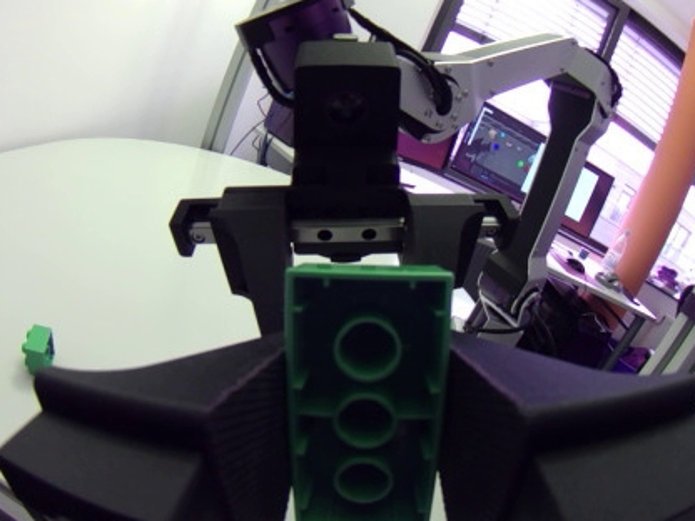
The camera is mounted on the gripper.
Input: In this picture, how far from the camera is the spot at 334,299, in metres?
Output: 0.086 m
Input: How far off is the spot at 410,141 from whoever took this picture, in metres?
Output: 1.496 m
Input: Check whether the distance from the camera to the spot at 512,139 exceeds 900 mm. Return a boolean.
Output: true
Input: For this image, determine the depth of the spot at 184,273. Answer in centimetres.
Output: 45.9 cm
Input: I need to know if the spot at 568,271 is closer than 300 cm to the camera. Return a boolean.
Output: true
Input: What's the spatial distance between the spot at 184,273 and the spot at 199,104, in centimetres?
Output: 96.9 cm
